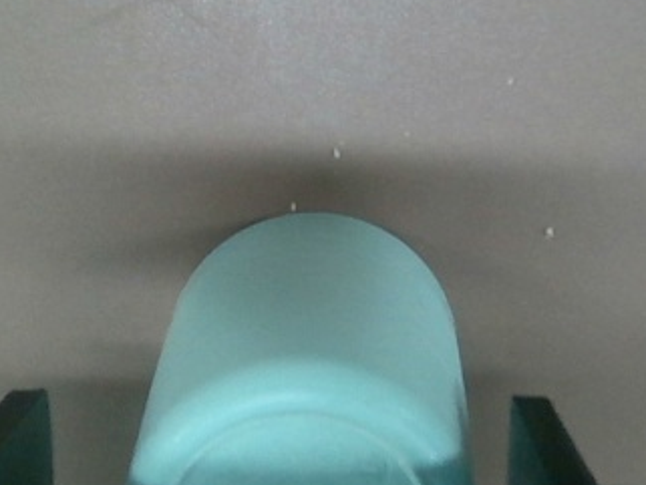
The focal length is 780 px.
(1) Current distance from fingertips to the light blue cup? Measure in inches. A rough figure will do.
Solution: 2 in
